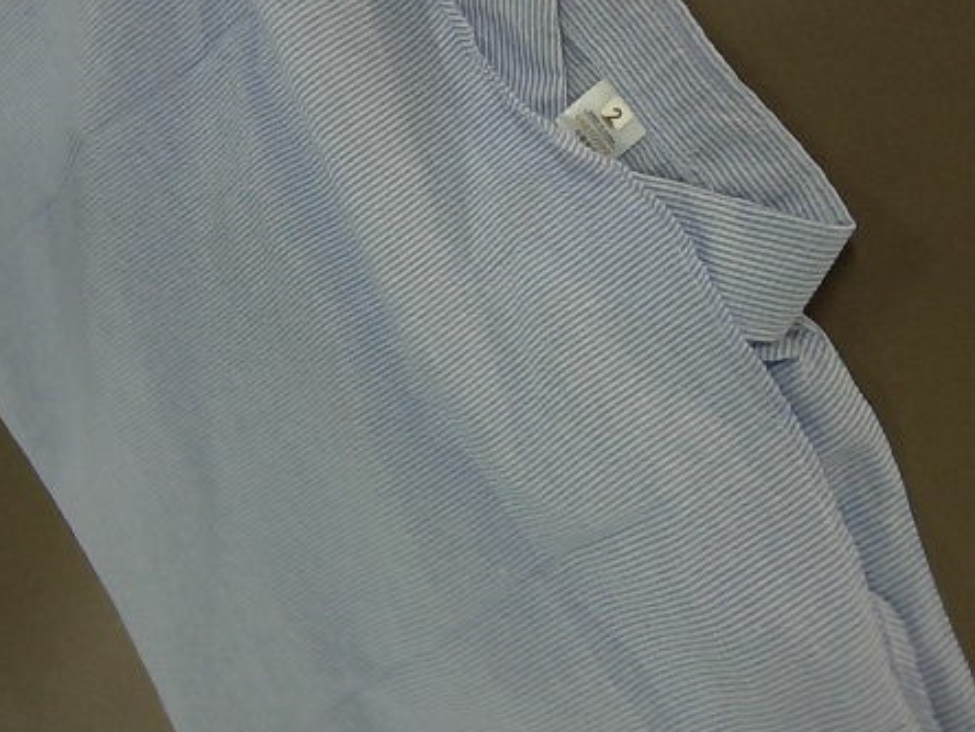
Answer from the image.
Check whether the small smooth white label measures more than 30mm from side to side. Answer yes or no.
no

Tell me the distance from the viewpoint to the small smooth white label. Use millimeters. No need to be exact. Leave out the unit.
344

